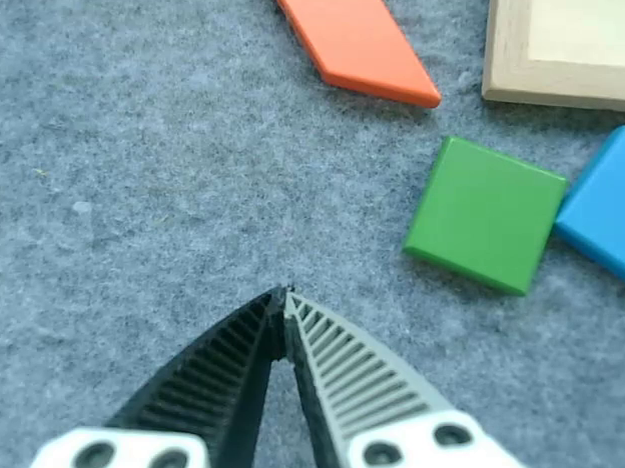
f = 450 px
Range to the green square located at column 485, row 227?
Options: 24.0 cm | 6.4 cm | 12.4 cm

12.4 cm

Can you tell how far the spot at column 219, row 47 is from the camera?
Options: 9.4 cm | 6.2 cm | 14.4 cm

14.4 cm

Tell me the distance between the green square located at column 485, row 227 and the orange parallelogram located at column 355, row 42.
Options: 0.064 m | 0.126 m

0.064 m

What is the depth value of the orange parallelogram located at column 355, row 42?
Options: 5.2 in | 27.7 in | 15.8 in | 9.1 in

5.2 in

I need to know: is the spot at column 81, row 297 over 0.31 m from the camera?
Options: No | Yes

No

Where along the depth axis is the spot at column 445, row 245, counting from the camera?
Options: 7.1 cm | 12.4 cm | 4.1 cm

12.4 cm

